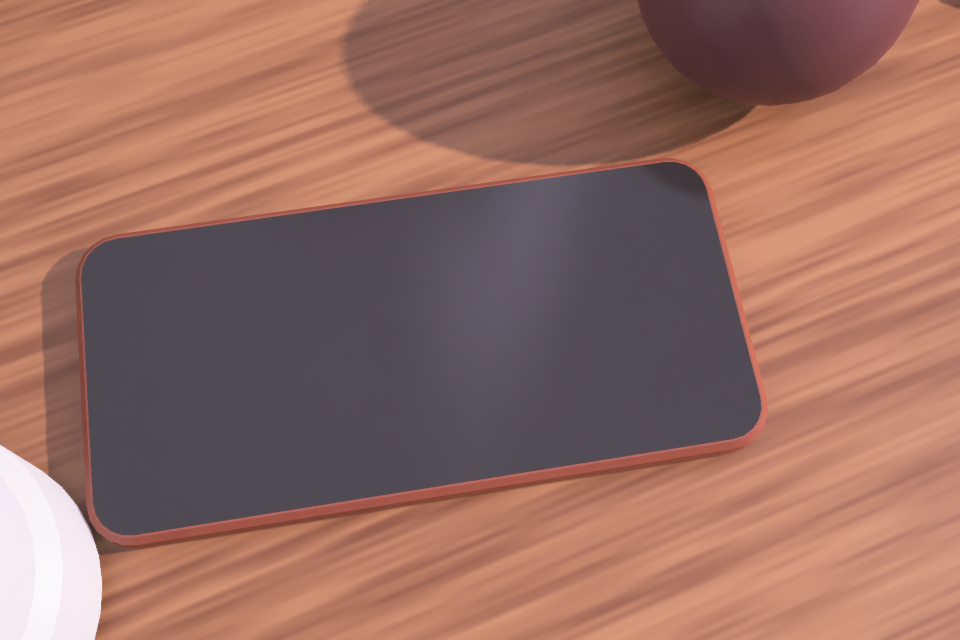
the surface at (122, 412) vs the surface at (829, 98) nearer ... the surface at (122, 412)
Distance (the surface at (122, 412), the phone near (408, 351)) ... 6.8cm
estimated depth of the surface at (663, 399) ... 26.5cm
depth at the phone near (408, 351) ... 26.8cm
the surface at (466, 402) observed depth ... 26.4cm
